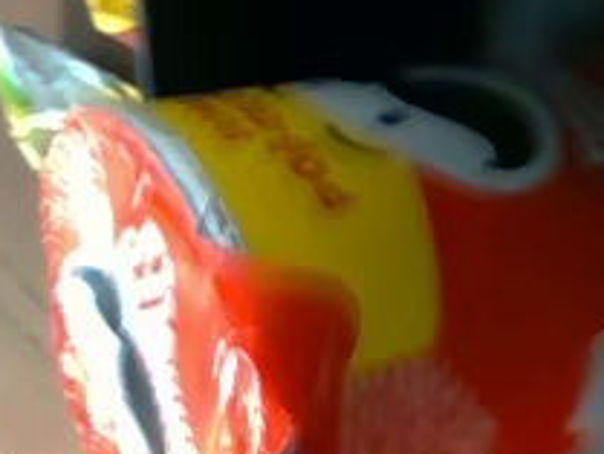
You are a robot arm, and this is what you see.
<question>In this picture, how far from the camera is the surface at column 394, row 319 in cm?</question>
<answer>about 10.9 centimeters</answer>
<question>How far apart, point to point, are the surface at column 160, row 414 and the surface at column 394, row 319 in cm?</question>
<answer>about 3.7 centimeters</answer>
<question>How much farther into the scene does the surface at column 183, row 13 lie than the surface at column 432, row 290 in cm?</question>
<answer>about 5.0 centimeters</answer>
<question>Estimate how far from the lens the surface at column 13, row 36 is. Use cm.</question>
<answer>about 37.8 centimeters</answer>
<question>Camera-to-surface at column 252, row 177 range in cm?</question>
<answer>about 11.4 centimeters</answer>
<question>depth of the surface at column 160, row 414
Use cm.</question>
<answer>about 12.6 centimeters</answer>
